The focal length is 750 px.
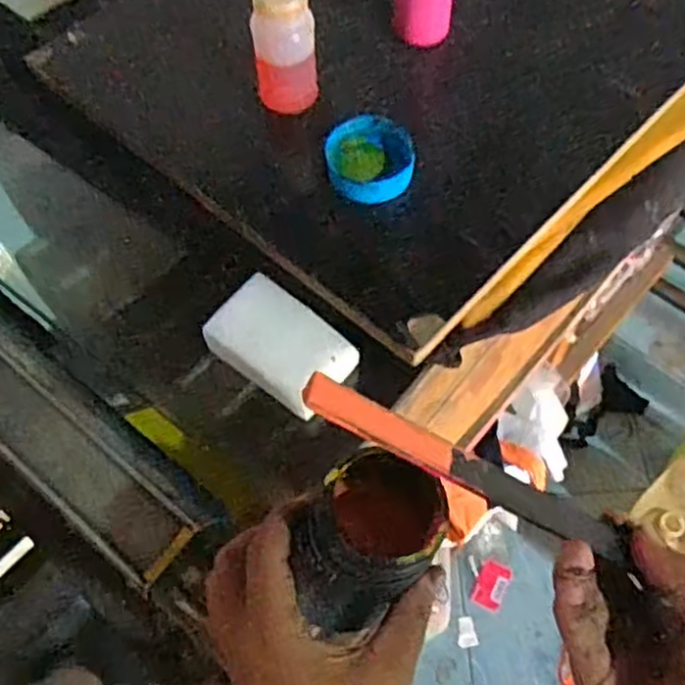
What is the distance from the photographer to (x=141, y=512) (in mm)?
435

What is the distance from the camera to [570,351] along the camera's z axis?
1.128 meters

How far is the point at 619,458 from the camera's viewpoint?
1.534m

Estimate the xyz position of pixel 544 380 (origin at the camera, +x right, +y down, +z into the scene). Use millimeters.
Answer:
(300, 57, 1108)

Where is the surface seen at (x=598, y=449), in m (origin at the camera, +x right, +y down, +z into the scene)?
(0.529, 0.221, 1.534)

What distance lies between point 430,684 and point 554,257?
954 mm

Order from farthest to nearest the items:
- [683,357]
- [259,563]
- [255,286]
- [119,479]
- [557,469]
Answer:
[683,357] > [557,469] > [255,286] > [119,479] > [259,563]

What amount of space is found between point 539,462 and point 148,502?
0.755 meters

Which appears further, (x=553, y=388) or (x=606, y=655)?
(x=553, y=388)

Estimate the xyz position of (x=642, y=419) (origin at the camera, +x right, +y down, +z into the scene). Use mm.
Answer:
(613, 159, 1519)

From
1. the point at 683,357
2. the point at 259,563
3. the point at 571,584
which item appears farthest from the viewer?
the point at 683,357

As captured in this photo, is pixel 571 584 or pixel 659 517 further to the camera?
pixel 659 517

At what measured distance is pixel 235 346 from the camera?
0.492 meters

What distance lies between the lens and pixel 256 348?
490 mm

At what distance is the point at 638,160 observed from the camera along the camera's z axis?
1.839 ft

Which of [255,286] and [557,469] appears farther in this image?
[557,469]

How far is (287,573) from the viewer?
0.324 m

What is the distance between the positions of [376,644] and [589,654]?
0.299 feet

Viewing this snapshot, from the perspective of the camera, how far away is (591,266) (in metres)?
0.567

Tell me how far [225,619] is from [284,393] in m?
0.171

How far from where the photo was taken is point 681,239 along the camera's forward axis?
1.347m

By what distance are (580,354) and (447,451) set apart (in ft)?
3.044

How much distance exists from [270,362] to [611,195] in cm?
28.3
